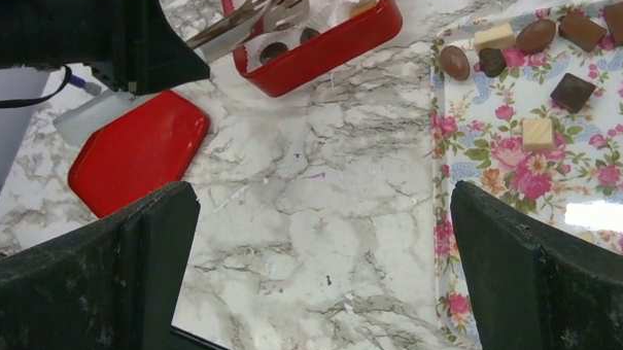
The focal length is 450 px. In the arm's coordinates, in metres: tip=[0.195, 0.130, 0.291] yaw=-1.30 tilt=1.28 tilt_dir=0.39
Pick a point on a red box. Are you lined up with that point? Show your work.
Red box: at (369, 29)
Where the gripper would land if it went straight down: (462, 266)
Offset right in the image ≈ -0.062 m
Offset up in the image ≈ 0.237 m
Image right, in the arm's axes = (cos(yaw), sin(yaw)) = (cos(-1.30), sin(-1.30)) = (0.267, -0.964)
Image up, in the arm's axes = (-sin(yaw), cos(yaw)) = (0.964, 0.267)
Move = offset right × image right + offset up × image up = -0.062 × (0.267, -0.964) + 0.237 × (0.964, 0.267) = (0.212, 0.123) m
Target = tip + move = (0.195, 0.130) + (0.212, 0.123) = (0.407, 0.253) m
Length of the move = √(0.212² + 0.123²) = 0.245 m
Lined up (within 0.02 m)? 0.245 ≥ 0.02, so no
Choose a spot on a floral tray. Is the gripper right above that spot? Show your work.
Floral tray: at (599, 187)
Where the gripper would land if it went straight down: (462, 266)
Offset right in the image ≈ 0.117 m
Offset up in the image ≈ 0.055 m
Image right, in the arm's axes = (cos(yaw), sin(yaw)) = (cos(-1.30), sin(-1.30)) = (0.267, -0.964)
Image up, in the arm's axes = (-sin(yaw), cos(yaw)) = (0.964, 0.267)
Move = offset right × image right + offset up × image up = 0.117 × (0.267, -0.964) + 0.055 × (0.964, 0.267) = (0.084, -0.098) m
Target = tip + move = (0.195, 0.130) + (0.084, -0.098) = (0.279, 0.032) m
Length of the move = √(0.084² + (-0.098)²) = 0.129 m
Lined up (within 0.02 m)? 0.129 ≥ 0.02, so no
